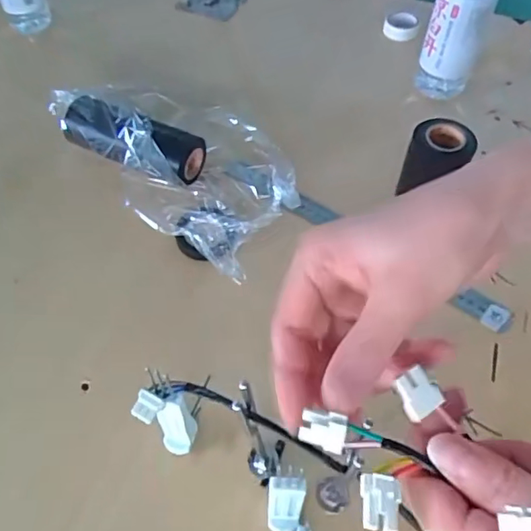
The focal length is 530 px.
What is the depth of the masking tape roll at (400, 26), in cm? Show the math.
Opposite edges: (382, 26), (419, 26)
Real size ≈ 5.3 cm
Size in the image = 419 - 382 = 37 px
Depth = focal length · real size / size in the image = 530 · 5.3 / 37 = 75.9 cm
